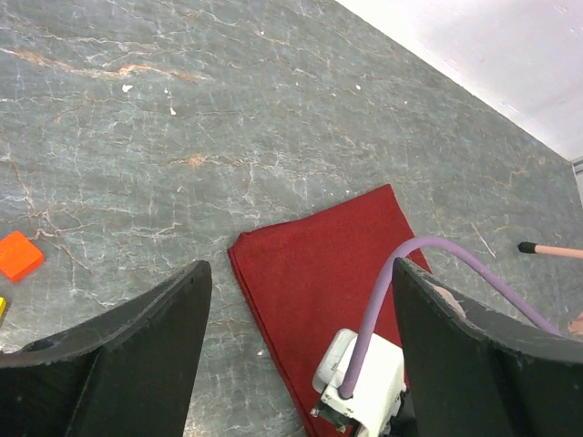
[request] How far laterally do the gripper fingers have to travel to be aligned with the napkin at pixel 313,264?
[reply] Right by 13 millimetres
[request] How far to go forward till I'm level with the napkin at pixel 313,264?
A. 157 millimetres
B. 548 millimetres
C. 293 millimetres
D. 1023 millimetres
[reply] A
